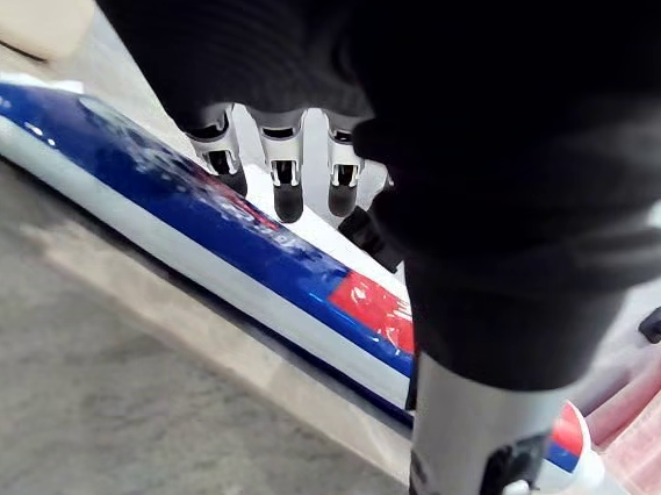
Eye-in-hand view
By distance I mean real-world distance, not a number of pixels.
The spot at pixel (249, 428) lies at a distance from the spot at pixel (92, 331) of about 40 mm.
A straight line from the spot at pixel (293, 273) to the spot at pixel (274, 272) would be 6 mm long.
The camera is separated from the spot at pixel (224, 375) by 81 mm.
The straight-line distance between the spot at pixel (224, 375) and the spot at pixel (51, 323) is 36 mm.
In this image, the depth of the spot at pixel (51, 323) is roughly 69 mm.
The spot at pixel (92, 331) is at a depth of 72 mm.
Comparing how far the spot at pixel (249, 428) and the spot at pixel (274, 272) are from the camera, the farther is the spot at pixel (274, 272).
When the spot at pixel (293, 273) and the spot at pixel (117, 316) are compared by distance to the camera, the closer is the spot at pixel (117, 316).
